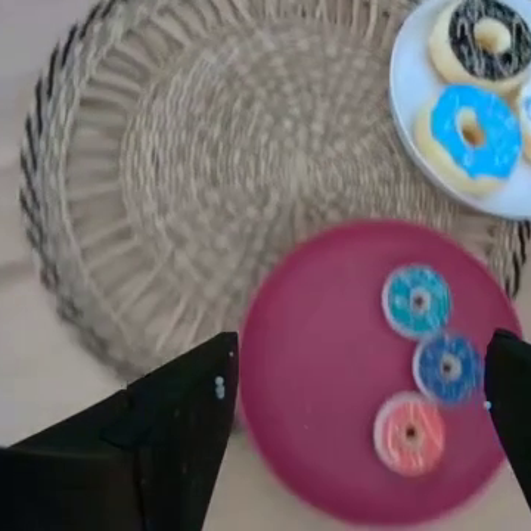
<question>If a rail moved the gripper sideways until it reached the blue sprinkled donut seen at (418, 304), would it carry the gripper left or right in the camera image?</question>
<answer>Right</answer>
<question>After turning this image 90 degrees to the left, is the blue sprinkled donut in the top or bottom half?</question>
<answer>Top</answer>
